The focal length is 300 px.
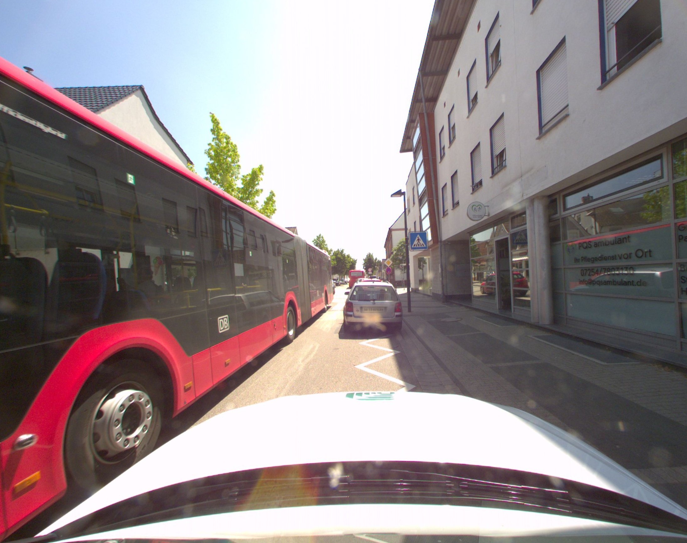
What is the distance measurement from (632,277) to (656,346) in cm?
112

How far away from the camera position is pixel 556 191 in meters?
6.47

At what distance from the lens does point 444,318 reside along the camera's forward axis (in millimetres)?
10128

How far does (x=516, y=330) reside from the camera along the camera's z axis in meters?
7.08

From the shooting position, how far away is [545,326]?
663 centimetres

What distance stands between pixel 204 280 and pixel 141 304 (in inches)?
222

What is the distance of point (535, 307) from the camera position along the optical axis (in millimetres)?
7184

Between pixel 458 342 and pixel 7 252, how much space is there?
678 centimetres

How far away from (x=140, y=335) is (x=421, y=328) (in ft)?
24.6

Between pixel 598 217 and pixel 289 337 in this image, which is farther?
pixel 598 217

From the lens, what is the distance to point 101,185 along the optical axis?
277cm

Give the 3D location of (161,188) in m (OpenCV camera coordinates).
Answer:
(-1.77, -0.80, 3.13)

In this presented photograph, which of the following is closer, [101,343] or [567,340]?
[101,343]

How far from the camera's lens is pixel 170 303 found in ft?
11.0

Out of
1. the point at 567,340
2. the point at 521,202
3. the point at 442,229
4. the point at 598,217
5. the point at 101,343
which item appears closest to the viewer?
the point at 101,343

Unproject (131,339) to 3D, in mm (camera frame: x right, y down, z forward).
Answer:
(-1725, 551, 2618)

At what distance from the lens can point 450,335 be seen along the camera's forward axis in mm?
7444

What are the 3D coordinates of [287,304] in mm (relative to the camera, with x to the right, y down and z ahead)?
(-1301, 776, 7305)

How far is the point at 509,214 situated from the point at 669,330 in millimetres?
5461

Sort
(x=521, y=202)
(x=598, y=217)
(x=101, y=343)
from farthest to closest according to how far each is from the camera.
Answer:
(x=598, y=217), (x=521, y=202), (x=101, y=343)

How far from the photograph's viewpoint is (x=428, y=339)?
7184mm

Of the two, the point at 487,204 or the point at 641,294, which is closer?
the point at 641,294

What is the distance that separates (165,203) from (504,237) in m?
9.24
